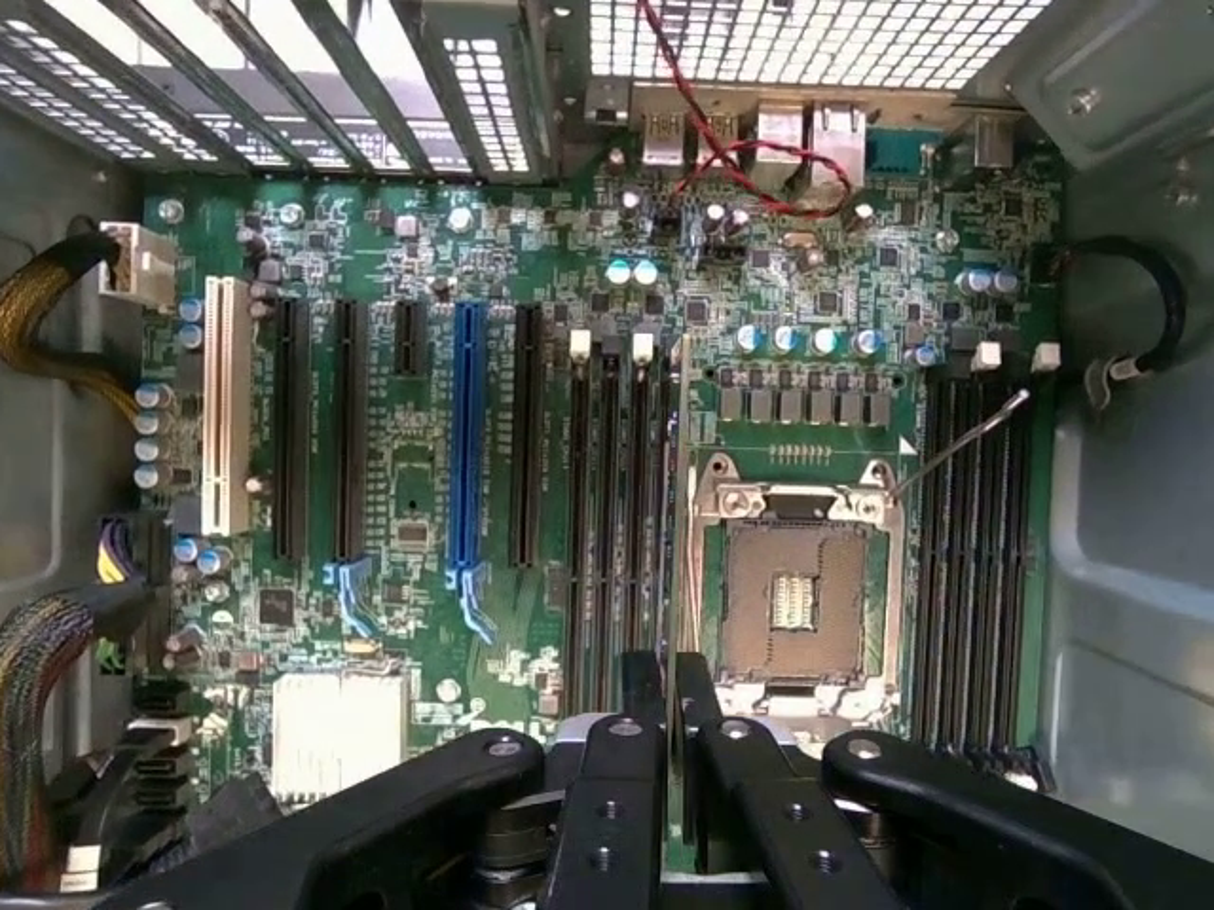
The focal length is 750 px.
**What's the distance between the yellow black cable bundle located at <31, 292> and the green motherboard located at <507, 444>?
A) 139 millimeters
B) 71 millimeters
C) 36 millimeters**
A)

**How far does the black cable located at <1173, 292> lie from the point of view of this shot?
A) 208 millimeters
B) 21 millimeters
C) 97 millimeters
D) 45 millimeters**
A)

